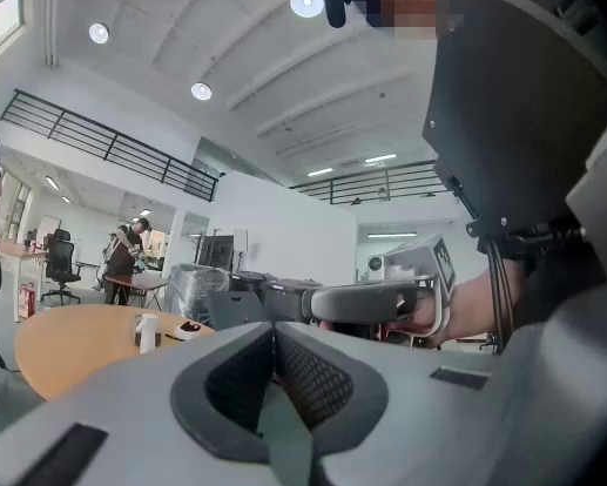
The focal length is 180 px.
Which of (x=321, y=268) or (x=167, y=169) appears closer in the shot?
(x=321, y=268)

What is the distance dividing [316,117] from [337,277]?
674.3 cm

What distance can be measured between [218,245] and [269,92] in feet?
19.708

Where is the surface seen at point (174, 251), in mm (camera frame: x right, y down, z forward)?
(-4290, 361, 4972)

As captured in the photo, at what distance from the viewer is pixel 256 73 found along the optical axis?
4.449m

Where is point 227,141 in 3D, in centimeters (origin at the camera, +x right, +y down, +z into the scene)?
(-318.3, -437.6, 638.6)

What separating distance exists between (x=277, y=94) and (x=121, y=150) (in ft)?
19.108

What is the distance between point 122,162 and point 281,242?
5.400 m

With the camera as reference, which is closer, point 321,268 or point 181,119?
point 321,268

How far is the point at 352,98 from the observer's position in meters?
5.333

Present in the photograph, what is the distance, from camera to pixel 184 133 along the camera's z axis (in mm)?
4906

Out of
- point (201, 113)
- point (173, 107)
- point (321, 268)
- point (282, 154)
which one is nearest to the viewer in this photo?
point (321, 268)

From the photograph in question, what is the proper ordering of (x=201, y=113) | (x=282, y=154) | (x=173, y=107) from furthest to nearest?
(x=282, y=154) → (x=201, y=113) → (x=173, y=107)

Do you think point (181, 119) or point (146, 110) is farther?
point (181, 119)

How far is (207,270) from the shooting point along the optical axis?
6.906 feet

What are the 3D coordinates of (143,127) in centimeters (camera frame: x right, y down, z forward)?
(-505.4, -373.8, 359.6)

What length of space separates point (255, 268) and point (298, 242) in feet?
4.448

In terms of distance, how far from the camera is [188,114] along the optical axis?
472.5 centimetres

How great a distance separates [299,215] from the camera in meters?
3.863

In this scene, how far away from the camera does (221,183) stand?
592.0 centimetres

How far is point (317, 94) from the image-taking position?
5.424 metres

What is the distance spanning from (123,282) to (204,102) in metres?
7.155

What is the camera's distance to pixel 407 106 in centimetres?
510.3
